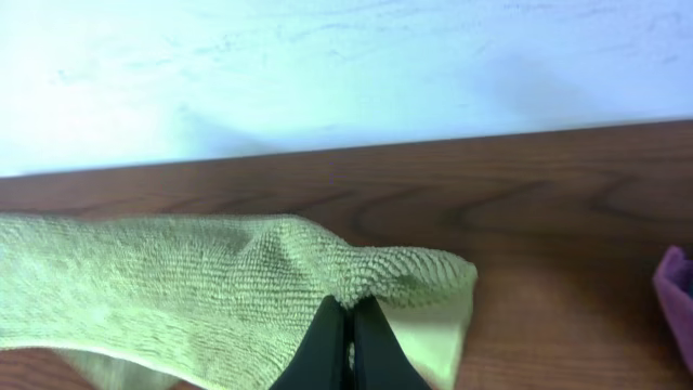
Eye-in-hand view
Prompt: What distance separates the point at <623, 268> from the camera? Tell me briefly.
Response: The z-distance from the camera to the point at <623, 268> is 29.7 centimetres.

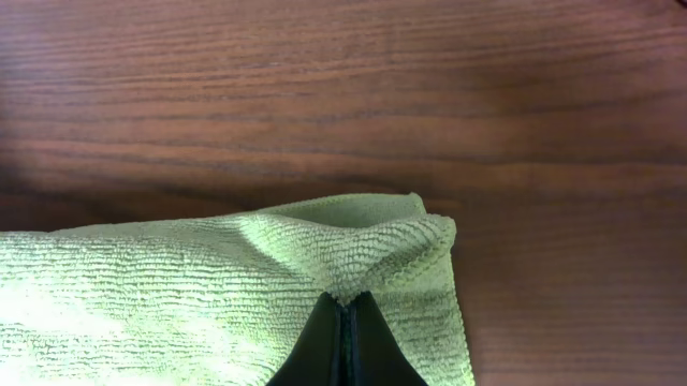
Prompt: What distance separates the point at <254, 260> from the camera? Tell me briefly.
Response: The z-distance from the camera to the point at <254, 260> is 14.5 centimetres.

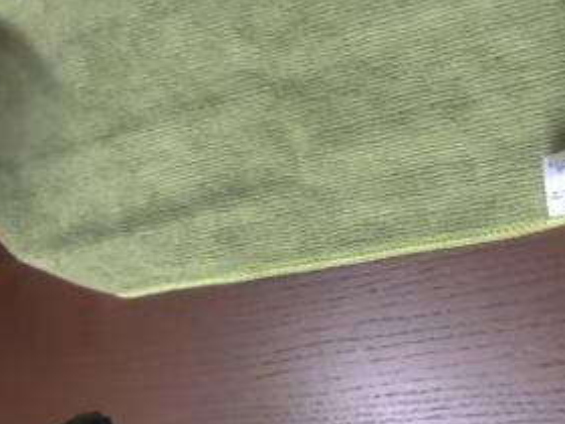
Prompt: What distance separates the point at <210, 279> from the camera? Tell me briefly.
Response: The z-distance from the camera to the point at <210, 279> is 28.8 centimetres.

